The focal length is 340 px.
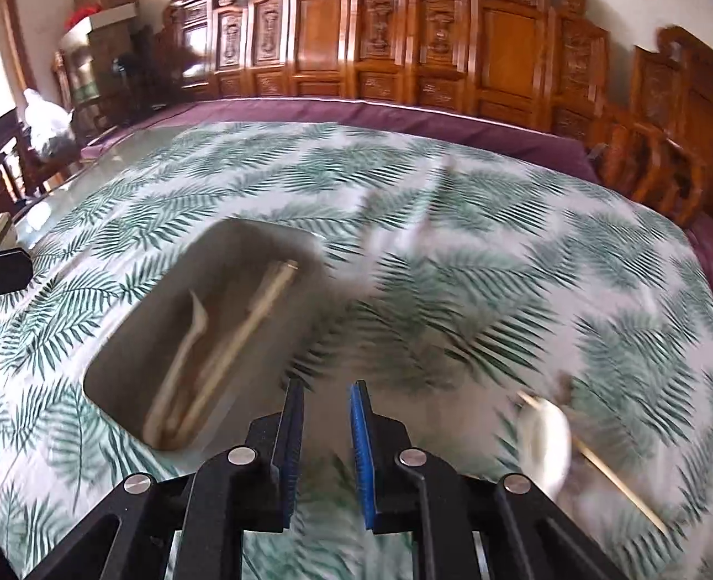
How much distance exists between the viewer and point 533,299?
0.299 meters

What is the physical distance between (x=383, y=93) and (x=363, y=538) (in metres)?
1.282

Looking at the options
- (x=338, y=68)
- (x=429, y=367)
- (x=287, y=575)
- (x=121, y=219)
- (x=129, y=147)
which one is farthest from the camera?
(x=338, y=68)

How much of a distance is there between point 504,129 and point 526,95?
18.1 cm

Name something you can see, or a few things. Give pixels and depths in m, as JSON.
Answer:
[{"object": "white spoon", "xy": [547, 440], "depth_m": 0.192}, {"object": "tray", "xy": [240, 233], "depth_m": 0.306}]

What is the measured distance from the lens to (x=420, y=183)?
444 mm

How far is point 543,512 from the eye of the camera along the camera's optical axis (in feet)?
0.185

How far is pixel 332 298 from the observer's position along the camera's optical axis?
0.992 ft

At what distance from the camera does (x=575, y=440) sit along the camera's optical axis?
199mm

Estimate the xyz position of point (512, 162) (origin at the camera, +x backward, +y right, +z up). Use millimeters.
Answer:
(-502, 265, 214)

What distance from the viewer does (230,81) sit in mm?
1273

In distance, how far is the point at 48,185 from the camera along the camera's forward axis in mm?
1112

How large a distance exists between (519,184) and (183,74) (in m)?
1.724

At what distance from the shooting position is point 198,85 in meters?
1.340

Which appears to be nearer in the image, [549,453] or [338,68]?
[549,453]

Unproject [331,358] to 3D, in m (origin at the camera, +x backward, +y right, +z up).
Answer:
(-0.260, -0.019, -0.053)

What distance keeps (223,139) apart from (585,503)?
2.529 ft

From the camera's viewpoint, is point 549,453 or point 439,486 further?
point 549,453
